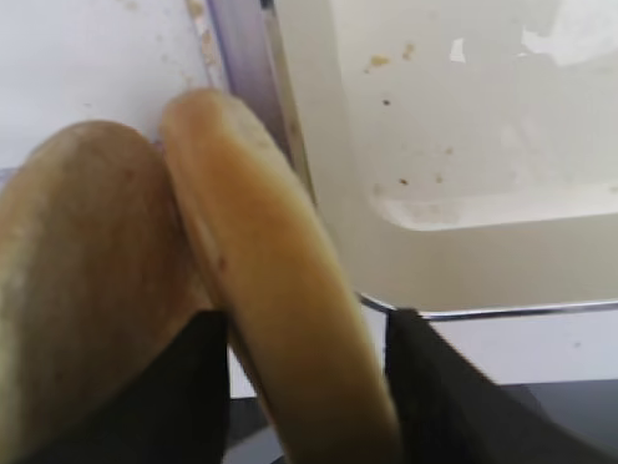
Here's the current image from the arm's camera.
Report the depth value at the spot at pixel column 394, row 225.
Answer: Close to 169 millimeters.
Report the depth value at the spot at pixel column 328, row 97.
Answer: Close to 148 millimeters.
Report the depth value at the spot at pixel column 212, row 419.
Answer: Close to 105 millimeters.
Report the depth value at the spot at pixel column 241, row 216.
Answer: Close to 86 millimeters.
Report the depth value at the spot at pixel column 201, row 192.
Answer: Close to 91 millimeters.
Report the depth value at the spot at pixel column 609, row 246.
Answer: Close to 159 millimeters.
